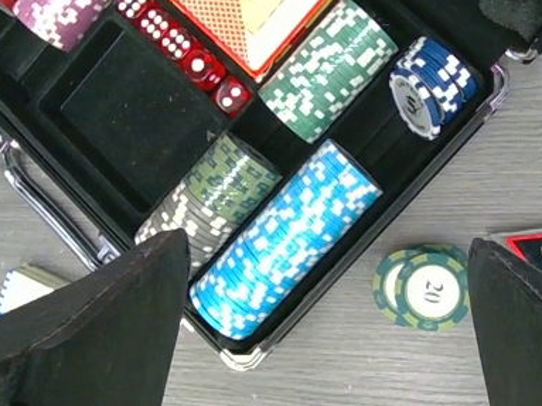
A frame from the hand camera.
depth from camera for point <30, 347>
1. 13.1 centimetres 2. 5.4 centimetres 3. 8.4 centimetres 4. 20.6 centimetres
3. 8.4 centimetres
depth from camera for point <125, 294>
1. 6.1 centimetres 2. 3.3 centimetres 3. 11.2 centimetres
3. 11.2 centimetres
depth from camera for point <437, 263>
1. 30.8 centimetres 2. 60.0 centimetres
1. 30.8 centimetres
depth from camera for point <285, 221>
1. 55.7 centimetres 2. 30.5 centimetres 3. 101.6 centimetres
2. 30.5 centimetres
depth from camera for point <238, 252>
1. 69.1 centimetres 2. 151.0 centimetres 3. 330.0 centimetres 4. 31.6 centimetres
4. 31.6 centimetres
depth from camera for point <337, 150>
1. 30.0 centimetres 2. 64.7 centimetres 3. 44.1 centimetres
1. 30.0 centimetres
